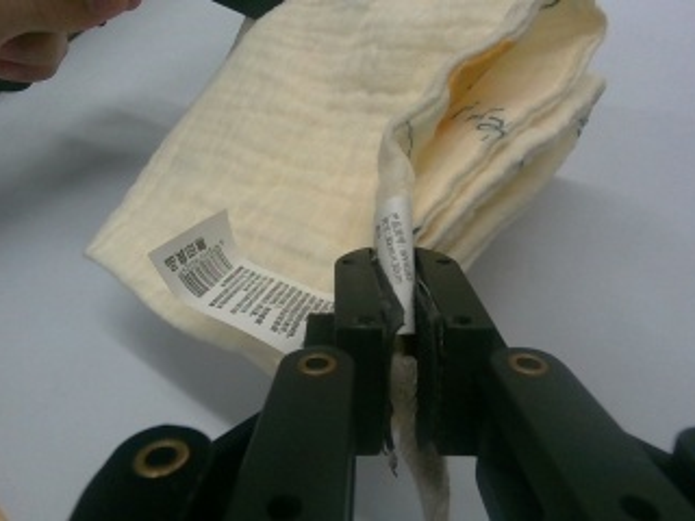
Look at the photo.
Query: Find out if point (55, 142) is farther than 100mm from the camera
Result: Yes.
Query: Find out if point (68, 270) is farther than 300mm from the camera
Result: No.
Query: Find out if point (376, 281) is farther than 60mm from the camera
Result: Yes.
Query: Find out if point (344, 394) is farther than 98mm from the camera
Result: No.
